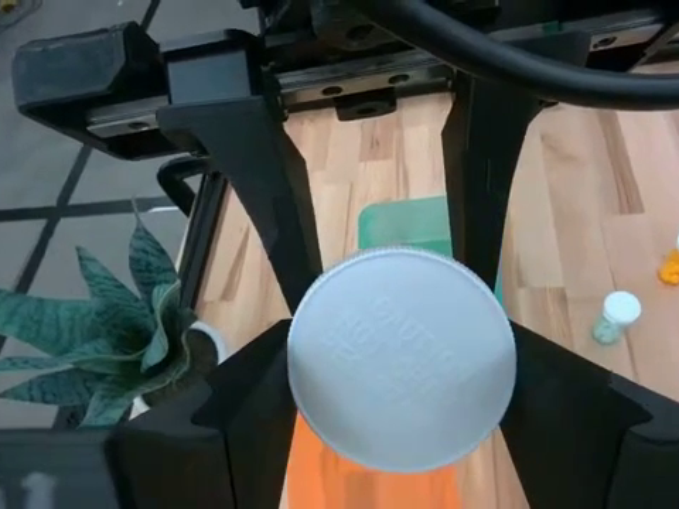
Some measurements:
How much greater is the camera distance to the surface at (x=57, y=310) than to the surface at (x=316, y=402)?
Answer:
26 cm
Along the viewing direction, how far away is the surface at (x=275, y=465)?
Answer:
8 cm
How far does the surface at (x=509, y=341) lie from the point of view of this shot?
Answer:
9 cm
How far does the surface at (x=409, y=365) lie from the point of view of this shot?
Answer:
9 cm
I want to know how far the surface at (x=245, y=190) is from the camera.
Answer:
12 cm
